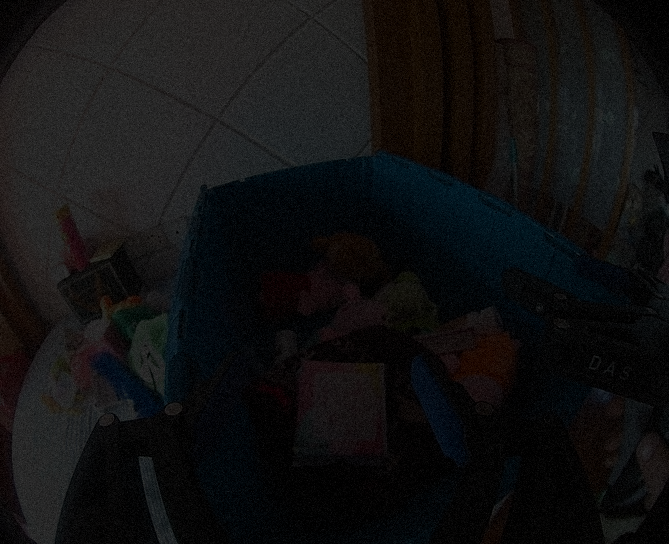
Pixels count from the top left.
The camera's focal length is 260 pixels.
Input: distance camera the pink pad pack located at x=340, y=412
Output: Roughly 18.3 cm.
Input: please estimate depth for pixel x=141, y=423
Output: Roughly 6.2 cm from the viewpoint.
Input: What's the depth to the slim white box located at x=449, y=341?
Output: Around 29.3 cm.
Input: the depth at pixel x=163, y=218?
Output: 65.6 cm, roughly.
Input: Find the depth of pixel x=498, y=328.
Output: 28.7 cm, roughly.
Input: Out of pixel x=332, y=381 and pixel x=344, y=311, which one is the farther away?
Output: I think pixel x=344, y=311.
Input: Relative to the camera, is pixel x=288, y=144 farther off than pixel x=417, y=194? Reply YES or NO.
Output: YES
